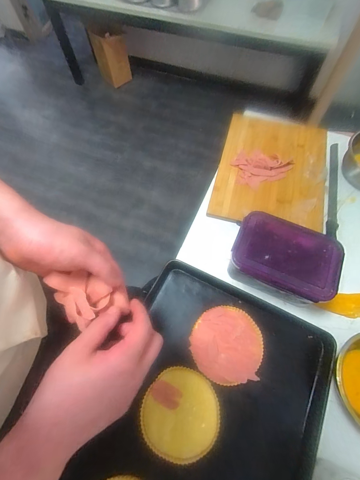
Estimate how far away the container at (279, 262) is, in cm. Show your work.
Edges: (233, 242), (339, 282)
Physical size ≈ 25.1 cm
Size in pixels = √((339 − 233)² + (282 − 242)²) = 113 px
Focal length ≈ 240 px
Distance = focal length × physical size ÷ size in pixels = 240 × 25.1 ÷ 113 = 53.3 cm
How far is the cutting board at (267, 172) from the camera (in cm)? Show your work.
Edges: (218, 165), (325, 184)
Physical size ≈ 31.6 cm
Size in pixels = √((325 − 218)² + (184 − 165)²) = 109 px
Distance = focal length × physical size ÷ size in pixels = 240 × 31.6 ÷ 109 = 69.6 cm
